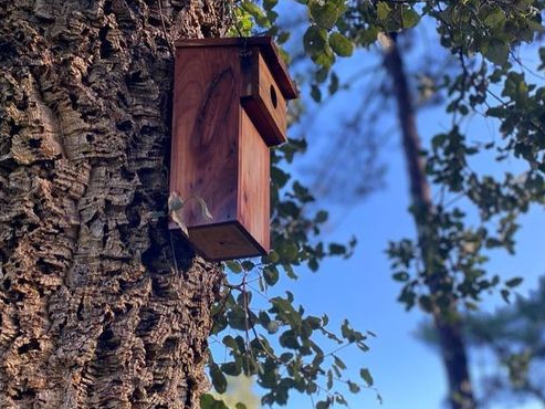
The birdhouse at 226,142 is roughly 14.5 centimeters across.
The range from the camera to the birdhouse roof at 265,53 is 149.2 centimeters.
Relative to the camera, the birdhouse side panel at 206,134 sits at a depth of 142.9 centimeters.
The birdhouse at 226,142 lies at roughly 143.4 centimeters from the camera.
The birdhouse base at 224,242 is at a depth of 141.7 centimeters.
